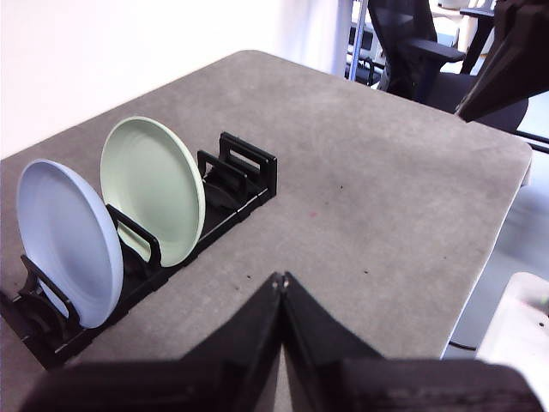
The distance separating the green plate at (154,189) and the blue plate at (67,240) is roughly 12 cm.
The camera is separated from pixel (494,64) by 26 cm.
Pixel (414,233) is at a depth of 60 cm.
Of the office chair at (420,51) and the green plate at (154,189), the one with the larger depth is the office chair.
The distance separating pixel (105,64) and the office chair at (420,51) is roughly 102 cm.
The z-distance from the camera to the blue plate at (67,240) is 48 cm.
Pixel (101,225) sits 39 cm from the camera.
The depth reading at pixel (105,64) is 79 cm.
